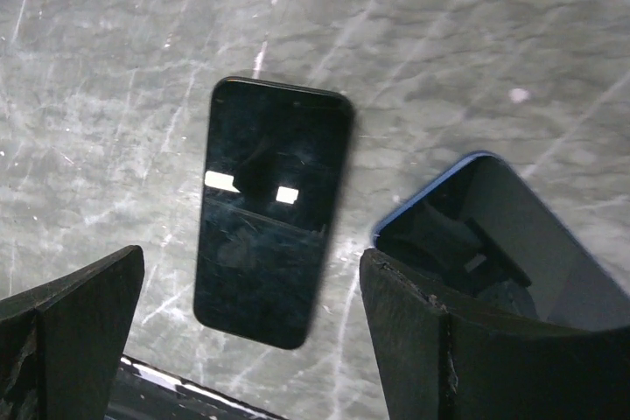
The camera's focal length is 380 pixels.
What's the fingertip-to-target distance if the target is the black slab phone seen at (272, 210)? A rough figure will do.
2 in
